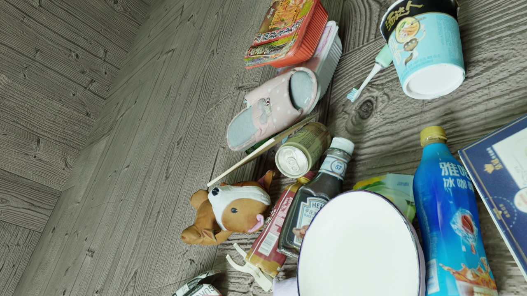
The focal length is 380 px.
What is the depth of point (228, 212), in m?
0.647
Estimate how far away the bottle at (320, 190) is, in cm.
56.7
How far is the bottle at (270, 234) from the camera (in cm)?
60.7
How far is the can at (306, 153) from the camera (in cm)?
62.2
